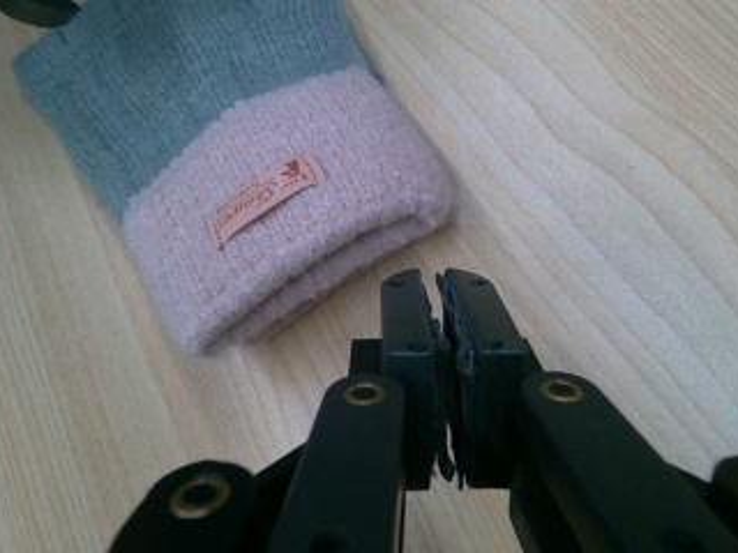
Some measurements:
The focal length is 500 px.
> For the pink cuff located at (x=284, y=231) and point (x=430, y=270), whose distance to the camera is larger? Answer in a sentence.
It's point (x=430, y=270).
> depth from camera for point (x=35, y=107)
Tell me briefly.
19.2cm.
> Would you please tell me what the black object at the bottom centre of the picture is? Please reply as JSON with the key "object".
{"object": "two-fingered gripper"}
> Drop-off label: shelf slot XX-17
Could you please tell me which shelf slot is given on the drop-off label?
The shelf slot given is XX-17.
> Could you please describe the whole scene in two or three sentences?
A soft knitted item, blue-green with a pale pink folded cuff and a small tan label, lies on a light wood-grain surface. A black two-fingered gripper reaches in from the bottom of the picture with its jaws close together. A bit of a dark object also shows in the top left corner.
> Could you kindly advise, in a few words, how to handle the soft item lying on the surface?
Pinch a fold gently, without snagging it.
